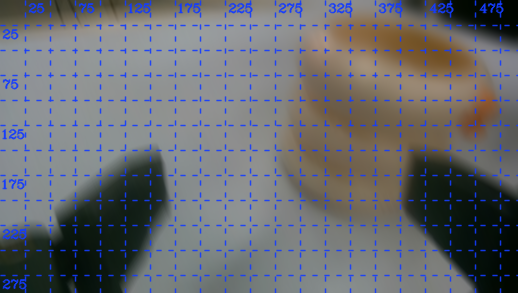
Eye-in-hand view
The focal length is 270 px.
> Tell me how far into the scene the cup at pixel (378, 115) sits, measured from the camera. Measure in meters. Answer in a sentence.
Looking through the camera, the cup at pixel (378, 115) is about 0.124 m away.
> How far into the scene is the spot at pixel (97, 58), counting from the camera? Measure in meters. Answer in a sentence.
The range from the camera to the spot at pixel (97, 58) is 0.289 m.
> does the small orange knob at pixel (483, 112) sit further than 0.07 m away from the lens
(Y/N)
Y
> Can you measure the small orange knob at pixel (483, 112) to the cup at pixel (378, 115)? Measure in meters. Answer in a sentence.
From the small orange knob at pixel (483, 112) to the cup at pixel (378, 115) it is 0.047 m.
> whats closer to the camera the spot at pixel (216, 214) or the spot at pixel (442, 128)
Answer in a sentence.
Of the spot at pixel (216, 214) and the spot at pixel (442, 128), the one in front from the camera's view is the spot at pixel (442, 128).
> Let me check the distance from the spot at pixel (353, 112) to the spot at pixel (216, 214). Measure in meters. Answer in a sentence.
The direct distance between the spot at pixel (353, 112) and the spot at pixel (216, 214) works out to 0.105 m.
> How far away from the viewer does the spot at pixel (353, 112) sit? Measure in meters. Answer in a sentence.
Along the camera's viewing axis, the spot at pixel (353, 112) is 0.130 m out.
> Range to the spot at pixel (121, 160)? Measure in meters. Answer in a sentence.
Seen from the camera, the spot at pixel (121, 160) lies at a depth of 0.194 m.
